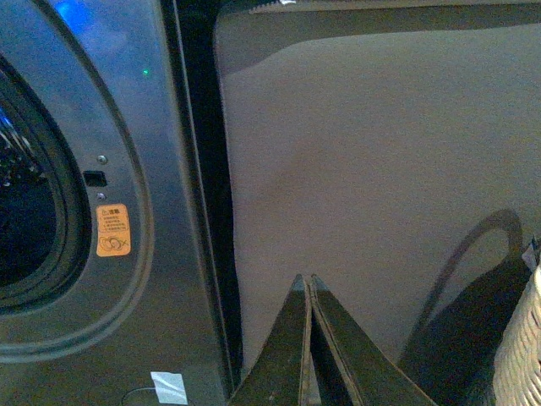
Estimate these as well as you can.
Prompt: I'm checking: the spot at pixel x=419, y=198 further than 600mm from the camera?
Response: no

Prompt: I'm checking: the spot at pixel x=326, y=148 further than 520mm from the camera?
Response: no

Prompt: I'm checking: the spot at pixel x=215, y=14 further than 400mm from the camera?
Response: no

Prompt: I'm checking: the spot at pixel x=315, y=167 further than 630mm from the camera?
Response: no

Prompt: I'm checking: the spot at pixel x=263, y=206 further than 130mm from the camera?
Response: yes

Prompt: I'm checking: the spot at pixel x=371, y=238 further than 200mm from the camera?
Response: yes

